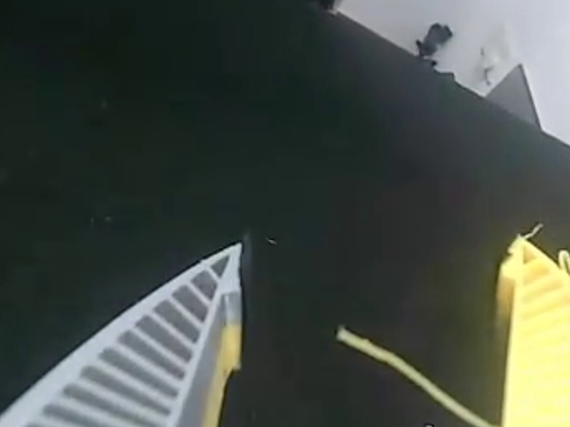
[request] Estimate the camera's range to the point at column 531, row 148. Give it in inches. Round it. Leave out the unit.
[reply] 20
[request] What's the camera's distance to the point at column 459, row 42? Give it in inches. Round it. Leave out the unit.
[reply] 80
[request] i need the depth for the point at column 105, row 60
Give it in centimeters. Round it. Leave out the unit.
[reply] 34
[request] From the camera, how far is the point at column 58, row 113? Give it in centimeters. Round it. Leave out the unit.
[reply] 31
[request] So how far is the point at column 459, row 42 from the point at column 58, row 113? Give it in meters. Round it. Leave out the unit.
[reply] 1.86
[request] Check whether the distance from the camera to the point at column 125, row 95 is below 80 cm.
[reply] yes
